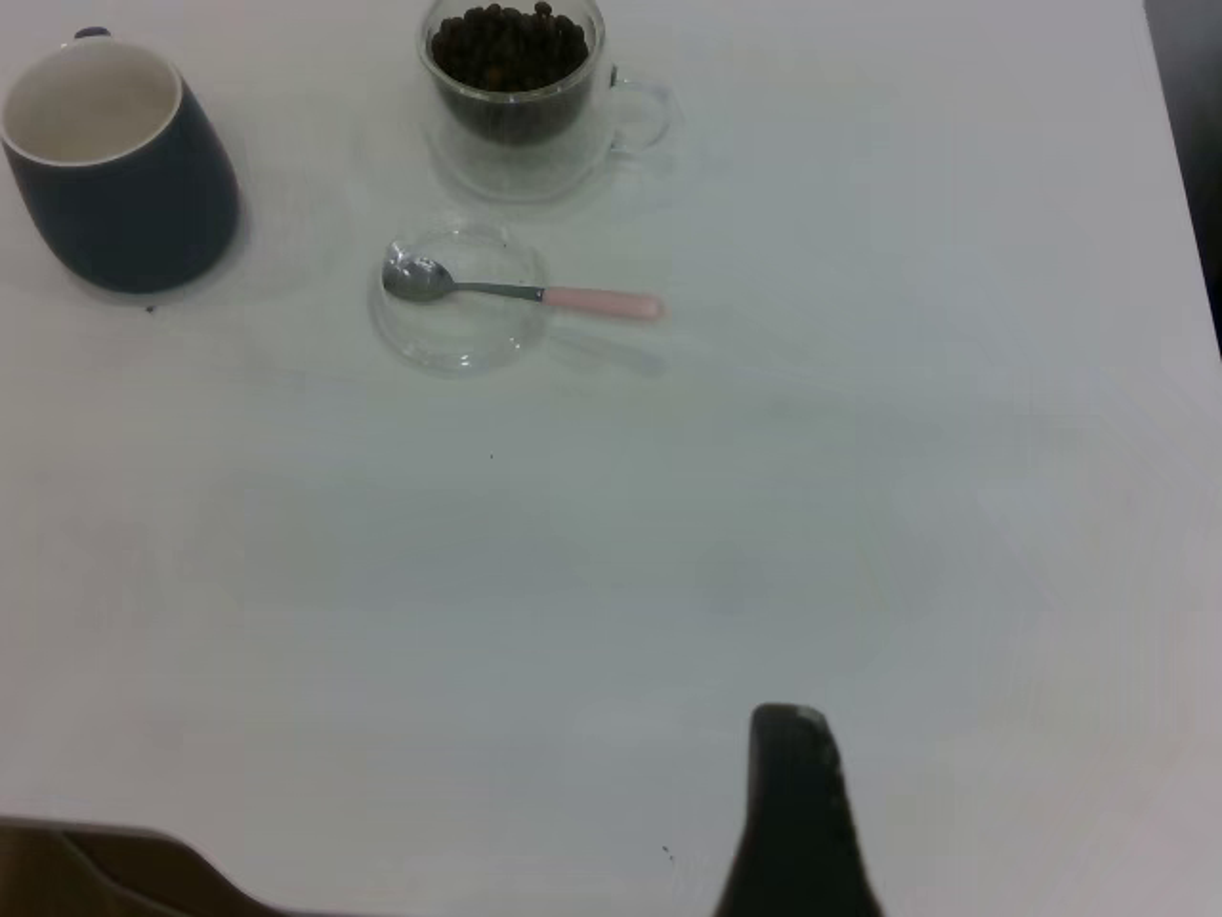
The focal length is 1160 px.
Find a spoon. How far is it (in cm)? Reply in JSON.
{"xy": [413, 277], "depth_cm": 56.3}
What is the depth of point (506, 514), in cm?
50.8
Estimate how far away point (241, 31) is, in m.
0.648
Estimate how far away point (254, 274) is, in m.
0.569
